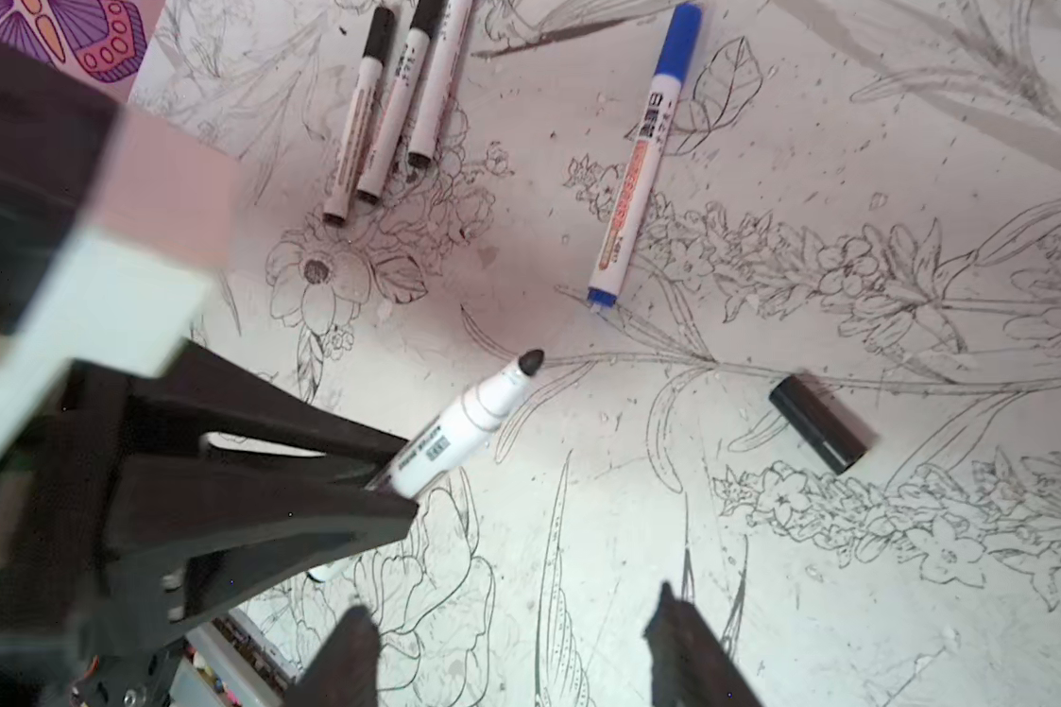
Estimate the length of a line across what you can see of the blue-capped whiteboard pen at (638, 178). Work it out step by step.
Actual size ≈ 13.7 cm
Opposite edges: (598, 307), (693, 4)
Size in pixels = √((693 - 598)² + (307 - 4)²) = 318 px
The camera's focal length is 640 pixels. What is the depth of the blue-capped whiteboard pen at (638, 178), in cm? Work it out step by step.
Depth = focal length × actual size / size in pixels = 640 × 13.7 / 318 = 27.6 cm
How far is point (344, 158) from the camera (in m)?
0.39
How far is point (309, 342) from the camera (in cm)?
38.8
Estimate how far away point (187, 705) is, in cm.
36.7
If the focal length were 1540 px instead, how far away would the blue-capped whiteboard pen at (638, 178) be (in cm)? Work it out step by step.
Depth = focal length × actual size / size in pixels = 1540 × 13.7 / 318 = 66.3 cm
